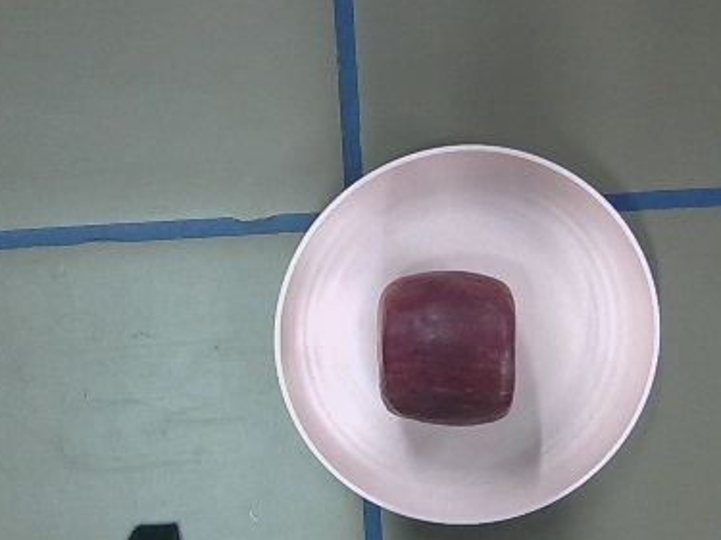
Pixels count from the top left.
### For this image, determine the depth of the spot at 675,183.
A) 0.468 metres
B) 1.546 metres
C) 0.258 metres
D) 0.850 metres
A) 0.468 metres

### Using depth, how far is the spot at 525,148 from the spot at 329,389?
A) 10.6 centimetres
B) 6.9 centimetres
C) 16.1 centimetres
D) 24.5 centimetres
C) 16.1 centimetres

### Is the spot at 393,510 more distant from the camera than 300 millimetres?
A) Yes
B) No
A) Yes

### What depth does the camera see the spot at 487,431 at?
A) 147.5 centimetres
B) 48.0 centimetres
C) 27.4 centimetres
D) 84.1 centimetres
B) 48.0 centimetres

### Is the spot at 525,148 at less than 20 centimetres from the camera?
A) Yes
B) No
B) No

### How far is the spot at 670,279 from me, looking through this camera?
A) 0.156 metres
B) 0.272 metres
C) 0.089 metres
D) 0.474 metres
D) 0.474 metres

